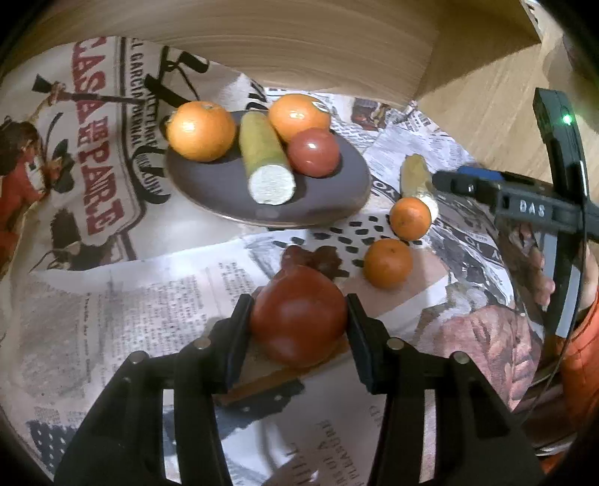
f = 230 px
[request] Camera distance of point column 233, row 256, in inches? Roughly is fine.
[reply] 6 in
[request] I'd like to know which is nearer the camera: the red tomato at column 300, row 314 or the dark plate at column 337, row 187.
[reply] the red tomato
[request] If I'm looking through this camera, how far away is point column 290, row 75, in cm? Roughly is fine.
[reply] 30 cm
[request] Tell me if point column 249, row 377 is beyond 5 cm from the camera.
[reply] yes
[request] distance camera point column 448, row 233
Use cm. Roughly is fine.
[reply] 21 cm
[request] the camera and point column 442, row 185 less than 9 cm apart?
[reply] no
